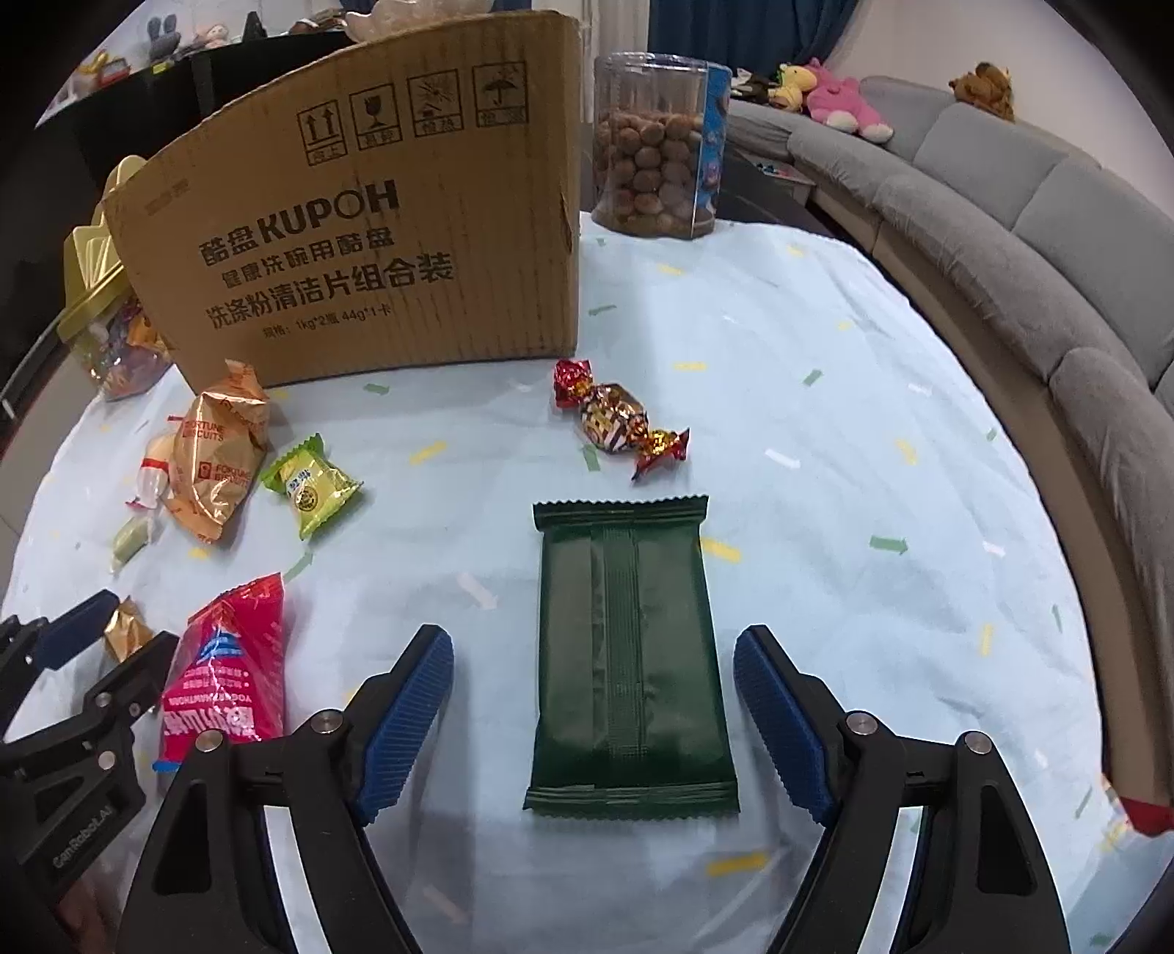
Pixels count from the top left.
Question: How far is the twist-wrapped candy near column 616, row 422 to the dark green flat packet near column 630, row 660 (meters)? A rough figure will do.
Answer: Roughly 0.08 m

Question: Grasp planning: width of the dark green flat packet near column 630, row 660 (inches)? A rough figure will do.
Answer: Roughly 2 in

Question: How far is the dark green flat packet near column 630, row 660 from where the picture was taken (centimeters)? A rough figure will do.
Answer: Roughly 11 cm

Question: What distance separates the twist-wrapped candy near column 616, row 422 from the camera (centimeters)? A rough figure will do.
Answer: Roughly 16 cm

